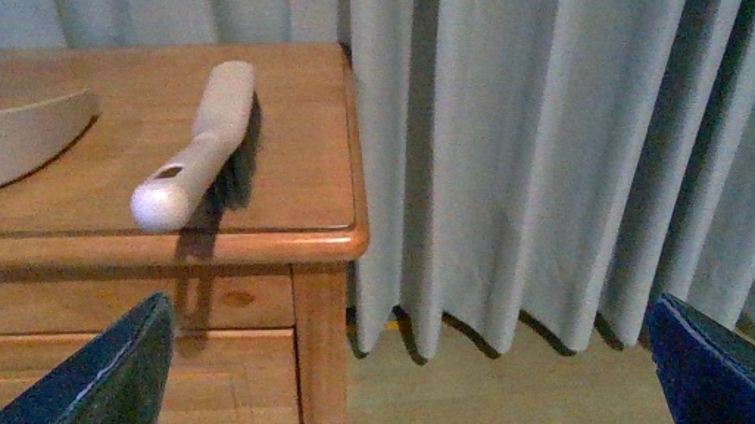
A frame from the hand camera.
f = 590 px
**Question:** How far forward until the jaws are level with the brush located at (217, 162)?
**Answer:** 20.9 centimetres

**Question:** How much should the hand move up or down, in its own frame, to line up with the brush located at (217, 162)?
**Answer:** Down by 8.1 centimetres

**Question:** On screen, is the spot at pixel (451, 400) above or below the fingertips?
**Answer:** Below

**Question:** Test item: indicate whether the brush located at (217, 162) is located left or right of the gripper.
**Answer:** Left

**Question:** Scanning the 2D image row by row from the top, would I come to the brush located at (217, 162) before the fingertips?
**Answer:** Yes

